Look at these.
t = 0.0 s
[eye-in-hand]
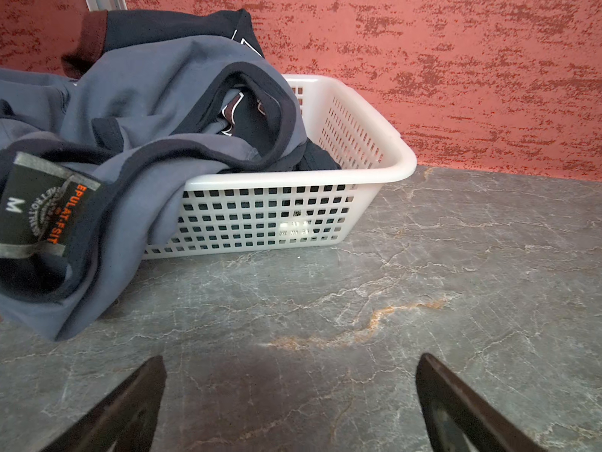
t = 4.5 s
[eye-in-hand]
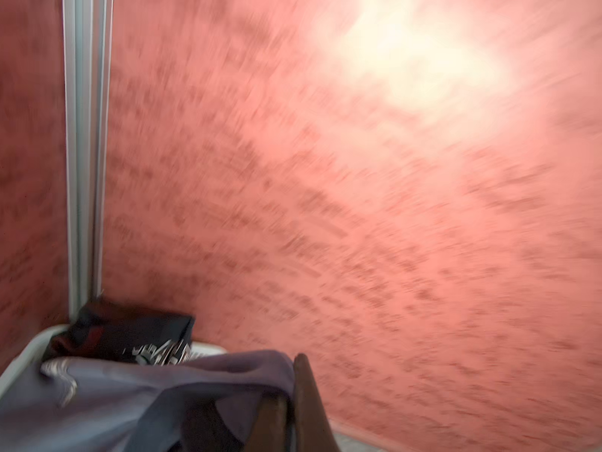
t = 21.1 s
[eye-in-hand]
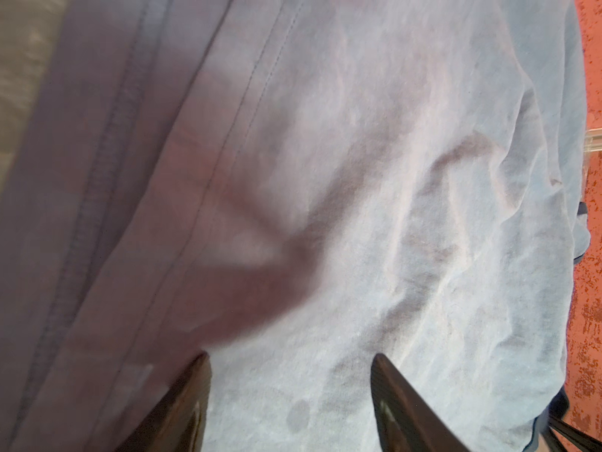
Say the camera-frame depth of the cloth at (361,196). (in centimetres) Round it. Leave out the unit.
12
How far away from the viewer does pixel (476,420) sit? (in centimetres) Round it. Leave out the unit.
22
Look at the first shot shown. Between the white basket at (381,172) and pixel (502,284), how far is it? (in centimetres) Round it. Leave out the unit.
19
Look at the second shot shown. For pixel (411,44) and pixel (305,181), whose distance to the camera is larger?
pixel (305,181)
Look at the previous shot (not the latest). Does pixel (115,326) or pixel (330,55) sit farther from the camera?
pixel (115,326)
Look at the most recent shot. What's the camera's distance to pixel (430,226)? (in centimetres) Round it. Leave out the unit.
15
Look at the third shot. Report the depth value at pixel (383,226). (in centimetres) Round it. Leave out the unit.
13
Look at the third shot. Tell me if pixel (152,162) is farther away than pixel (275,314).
no
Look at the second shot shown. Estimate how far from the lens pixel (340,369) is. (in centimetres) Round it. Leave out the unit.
57
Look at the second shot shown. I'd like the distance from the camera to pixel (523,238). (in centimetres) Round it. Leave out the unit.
39
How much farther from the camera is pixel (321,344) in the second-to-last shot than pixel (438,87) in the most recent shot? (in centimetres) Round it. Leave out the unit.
39
